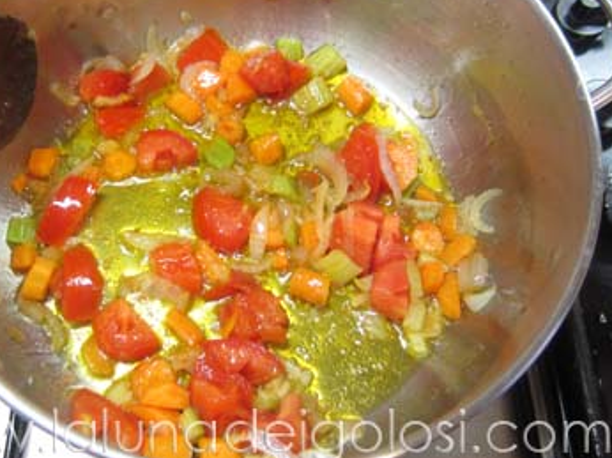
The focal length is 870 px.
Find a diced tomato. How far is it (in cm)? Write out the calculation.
Location: (237, 361)
Edge pixels: (195, 359), (283, 366)
Size in pixels = √((283 − 195)² + (366 − 359)²) = 88 px
True size ≈ 4.0 cm
Depth = focal length × true size ÷ size in pixels = 870 × 4.0 ÷ 88 = 39.5 cm
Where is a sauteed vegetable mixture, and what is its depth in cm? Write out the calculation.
Location: (241, 251)
Edge pixels: (11, 259), (478, 244)
Size in pixels = √((478 − 11)² + (259 − 244)²) = 467 px
True size ≈ 23.2 cm
Depth = focal length × true size ÷ size in pixels = 870 × 23.2 ÷ 467 = 43.2 cm
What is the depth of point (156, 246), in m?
0.434
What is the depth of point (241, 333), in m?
0.406
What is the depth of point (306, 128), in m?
0.481
